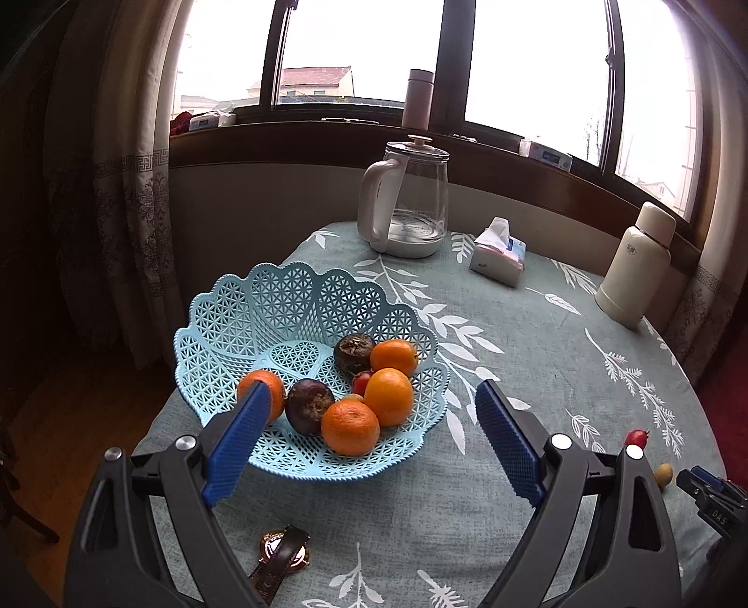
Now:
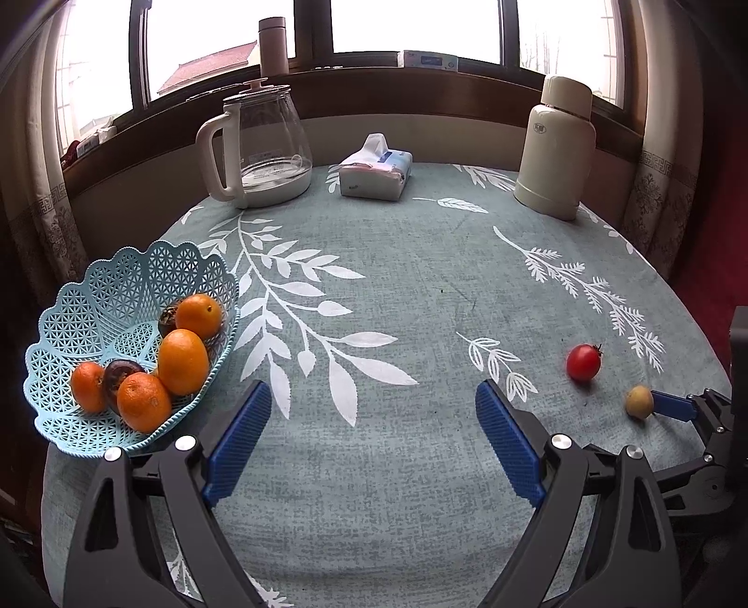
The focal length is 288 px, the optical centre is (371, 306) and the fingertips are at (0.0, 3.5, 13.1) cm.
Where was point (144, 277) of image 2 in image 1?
[313, 297]
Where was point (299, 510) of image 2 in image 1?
[477, 521]
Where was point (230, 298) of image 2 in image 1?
[422, 349]
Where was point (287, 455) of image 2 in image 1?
[468, 481]
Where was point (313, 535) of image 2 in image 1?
[488, 538]
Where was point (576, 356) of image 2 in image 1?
[632, 437]
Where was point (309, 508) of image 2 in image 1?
[484, 519]
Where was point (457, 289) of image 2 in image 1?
[564, 376]
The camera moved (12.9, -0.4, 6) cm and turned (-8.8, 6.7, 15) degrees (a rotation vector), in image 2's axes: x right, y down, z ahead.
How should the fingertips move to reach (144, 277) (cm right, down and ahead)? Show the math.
In image 1: (313, 297)
Lens distortion: too large to triangulate
Depth ≈ 22.1 cm
Right of the camera ≈ -22.7 cm
Down from the camera ≈ -2.9 cm
From the fingertips = (right, down, depth) − fingertips = (-22.7, -2.9, 22.1) − (0.0, 3.5, 13.1) = (-22.7, -6.4, 9.0) cm
Is that point where the fingertips would close? no
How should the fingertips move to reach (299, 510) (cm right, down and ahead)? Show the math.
In image 1: (477, 521)
Lens distortion: too large to triangulate
Depth ≈ 12.3 cm
Right of the camera ≈ -3.9 cm
Down from the camera ≈ 10.9 cm
From the fingertips = (right, down, depth) − fingertips = (-3.9, 10.9, 12.3) − (0.0, 3.5, 13.1) = (-3.9, 7.4, -0.8) cm
Is that point where the fingertips would close? no
